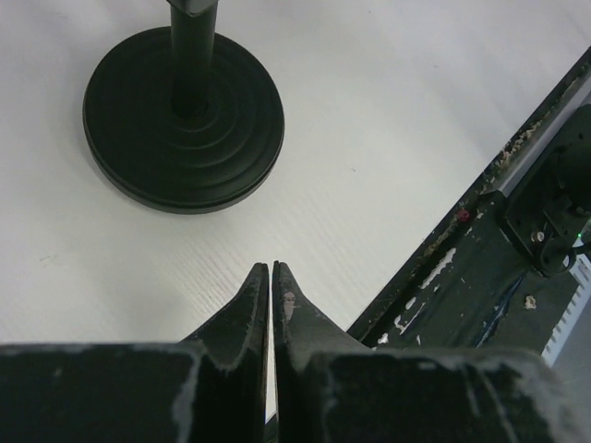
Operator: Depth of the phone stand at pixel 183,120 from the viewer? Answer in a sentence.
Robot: The range from the camera to the phone stand at pixel 183,120 is 22 centimetres.
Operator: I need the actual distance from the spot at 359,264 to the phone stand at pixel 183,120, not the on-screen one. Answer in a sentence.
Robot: The vector from the spot at 359,264 to the phone stand at pixel 183,120 has a length of 15 centimetres.
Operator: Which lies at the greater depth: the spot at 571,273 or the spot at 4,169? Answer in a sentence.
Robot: Of the pair the spot at 571,273 and the spot at 4,169, the one farther out is the spot at 571,273.
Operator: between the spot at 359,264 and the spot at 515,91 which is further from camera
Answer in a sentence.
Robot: Out of the spot at 359,264 and the spot at 515,91, the one further from the camera is the spot at 515,91.
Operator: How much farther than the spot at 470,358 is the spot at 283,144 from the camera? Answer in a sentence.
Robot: The spot at 283,144 sits deeper in the scene than the spot at 470,358, by 23 centimetres.
